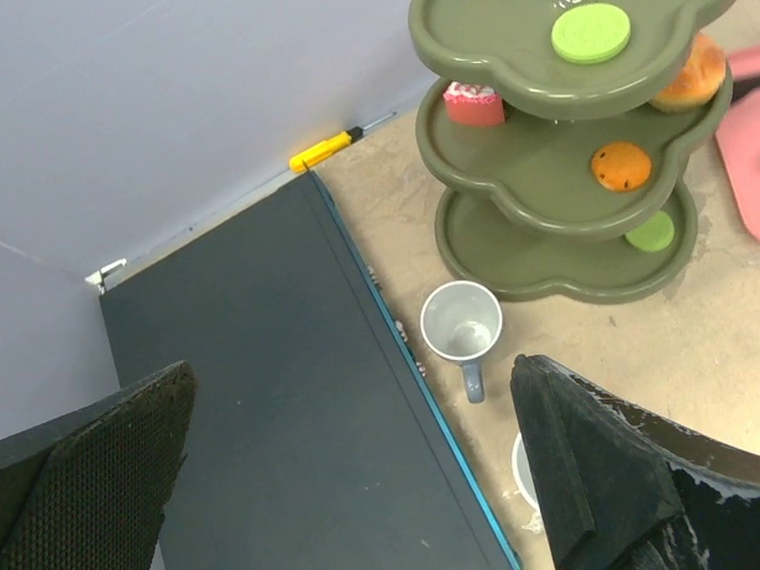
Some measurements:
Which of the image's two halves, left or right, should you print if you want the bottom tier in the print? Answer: right
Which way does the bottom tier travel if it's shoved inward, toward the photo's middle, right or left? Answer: left
